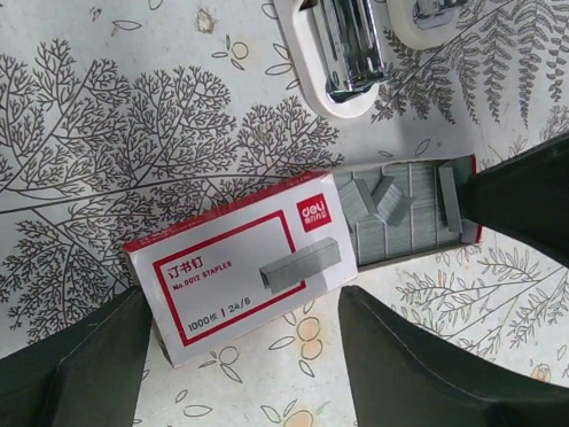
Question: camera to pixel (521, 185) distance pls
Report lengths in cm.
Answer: about 17.3 cm

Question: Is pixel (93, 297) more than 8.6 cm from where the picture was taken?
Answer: yep

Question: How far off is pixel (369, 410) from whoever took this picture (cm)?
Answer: about 11.3 cm

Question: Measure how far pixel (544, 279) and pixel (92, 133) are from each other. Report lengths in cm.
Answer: about 21.1 cm

